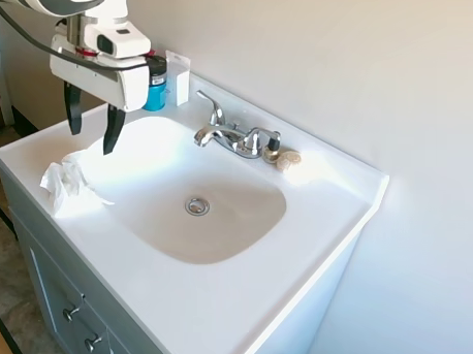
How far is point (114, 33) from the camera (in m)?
0.574
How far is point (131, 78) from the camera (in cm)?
57.0
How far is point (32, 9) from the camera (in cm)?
51.3
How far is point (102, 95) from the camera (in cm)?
61.4
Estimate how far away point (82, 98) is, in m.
0.693
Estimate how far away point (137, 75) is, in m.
0.578
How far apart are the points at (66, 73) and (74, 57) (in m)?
0.036
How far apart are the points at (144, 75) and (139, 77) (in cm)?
0.9
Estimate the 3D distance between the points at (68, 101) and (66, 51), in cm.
8.8
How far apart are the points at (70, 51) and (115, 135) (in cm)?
15.1
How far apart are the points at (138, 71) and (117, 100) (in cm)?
5.5
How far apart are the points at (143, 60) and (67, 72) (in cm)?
14.6
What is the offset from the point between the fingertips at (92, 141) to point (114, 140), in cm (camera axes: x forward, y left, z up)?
-3.6, -4.3, 0.4
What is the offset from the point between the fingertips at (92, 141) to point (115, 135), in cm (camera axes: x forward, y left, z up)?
-4.1, -4.5, 1.2
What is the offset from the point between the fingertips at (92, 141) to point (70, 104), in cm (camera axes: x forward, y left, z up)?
-0.4, 3.6, 6.3
